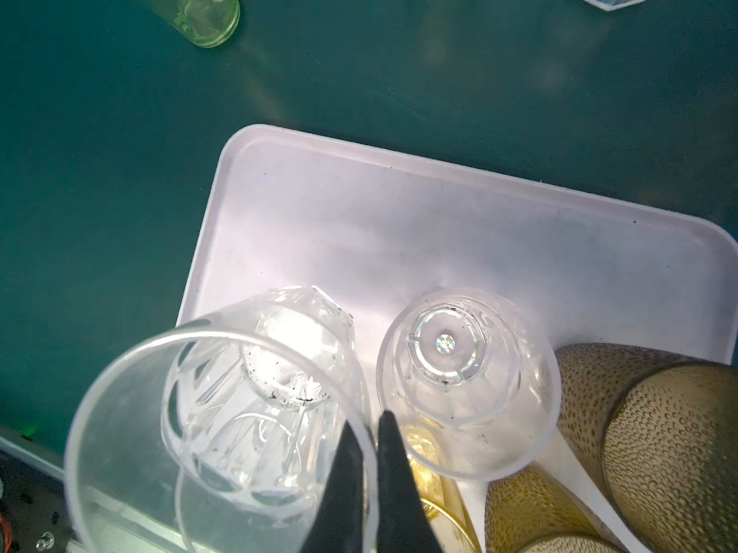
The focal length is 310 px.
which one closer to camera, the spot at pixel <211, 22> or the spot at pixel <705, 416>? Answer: The spot at pixel <705, 416> is closer to the camera.
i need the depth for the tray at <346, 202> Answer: The tray at <346, 202> sits about 9.9 in away.
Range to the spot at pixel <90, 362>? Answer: About 11.0 in.
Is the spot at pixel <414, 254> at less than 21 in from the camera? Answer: yes
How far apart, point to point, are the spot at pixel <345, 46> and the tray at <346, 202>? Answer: Estimated: 4.9 in.
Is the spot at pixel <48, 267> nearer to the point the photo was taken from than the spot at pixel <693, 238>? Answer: no
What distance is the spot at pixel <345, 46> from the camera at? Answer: Somewhere near 10.1 in.
